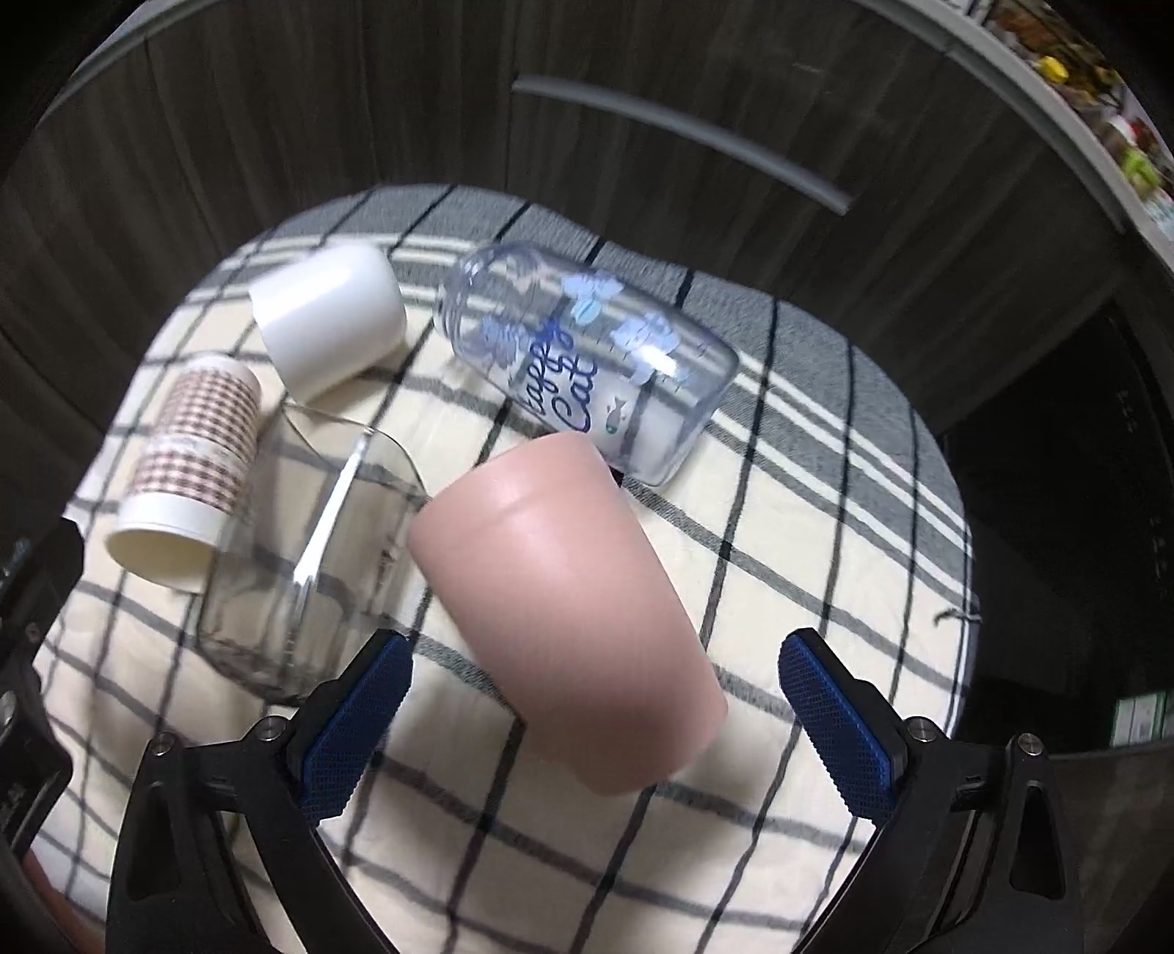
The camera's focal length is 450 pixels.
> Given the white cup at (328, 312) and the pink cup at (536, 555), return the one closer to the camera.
pink cup
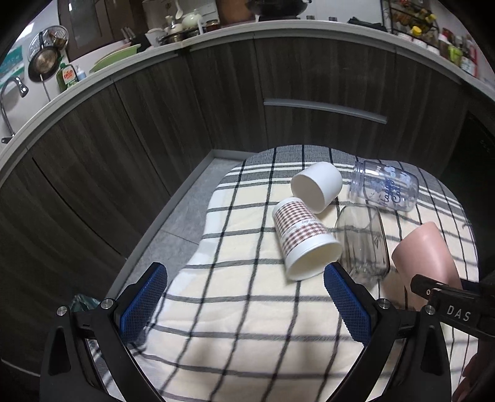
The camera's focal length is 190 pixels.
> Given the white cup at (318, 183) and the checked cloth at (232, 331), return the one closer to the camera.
checked cloth
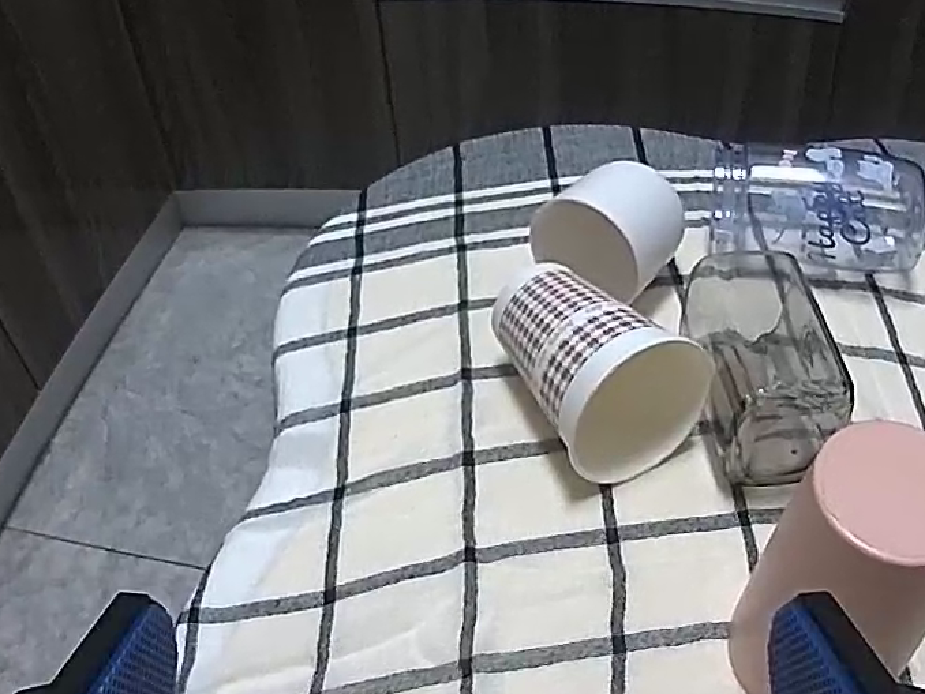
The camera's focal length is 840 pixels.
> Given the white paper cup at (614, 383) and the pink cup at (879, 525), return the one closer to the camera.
pink cup
